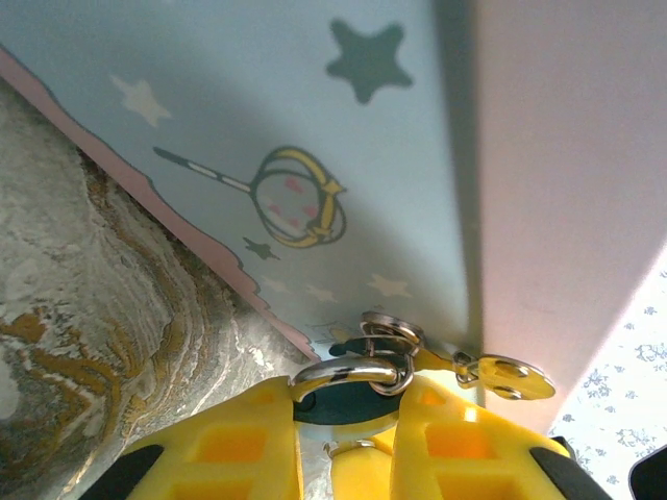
- How far back from the tin near (314, 125) is the key near (511, 377) along the optical axis, in cm?
- 3.0 cm.
- Quick one: depth of the padlock near (331, 409), in cm?
- 8.7 cm.
- Can you measure the key near (511, 377) to the tin near (314, 125), in cm?
- 6.0 cm.
- Calculate the distance from the padlock near (331, 409) to pixel (344, 251). I need it in cm.
- 3.9 cm.
- Report the depth value at pixel (202, 358). I need it in cm.
- 10.4 cm.
- So which is further, pixel (283, 355) or pixel (340, 378)?
- Pixel (283, 355).
